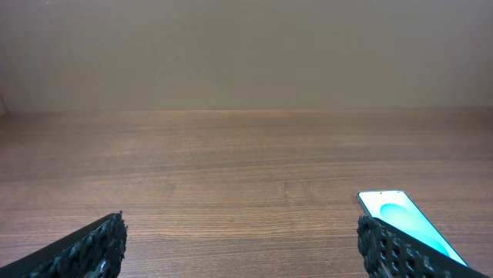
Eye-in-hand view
Q1. The phone at pixel (387, 205) within 20 inches of the fingers' ends? Write 1 for yes and 0 for no.
A1. 1

